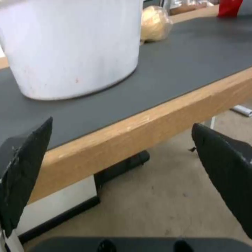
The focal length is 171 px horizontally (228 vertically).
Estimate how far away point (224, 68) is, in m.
0.217
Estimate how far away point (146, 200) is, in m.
1.048
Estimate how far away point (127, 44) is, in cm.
20.8
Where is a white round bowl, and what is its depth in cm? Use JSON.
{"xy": [67, 45], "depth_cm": 17.6}
